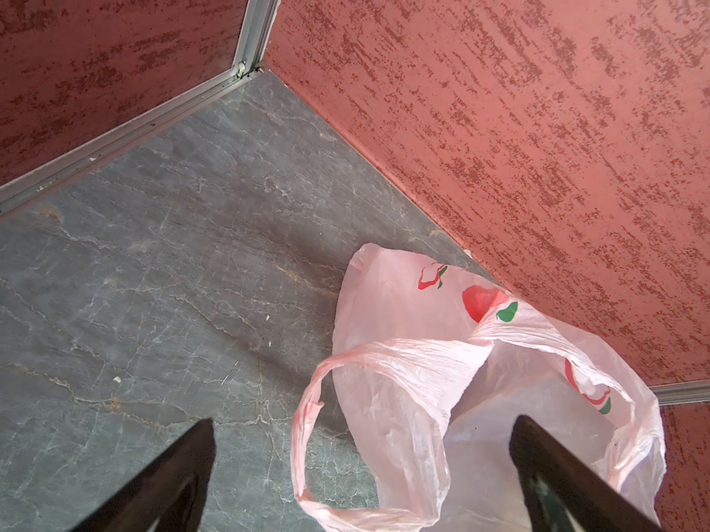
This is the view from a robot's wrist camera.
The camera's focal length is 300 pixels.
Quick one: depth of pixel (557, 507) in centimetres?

7.6 centimeters.

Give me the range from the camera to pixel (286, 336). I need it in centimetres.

36.7 centimeters.

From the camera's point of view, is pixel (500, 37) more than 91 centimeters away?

No.

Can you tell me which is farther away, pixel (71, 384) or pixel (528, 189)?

Pixel (528, 189).

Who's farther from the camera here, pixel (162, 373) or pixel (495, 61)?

Pixel (495, 61).

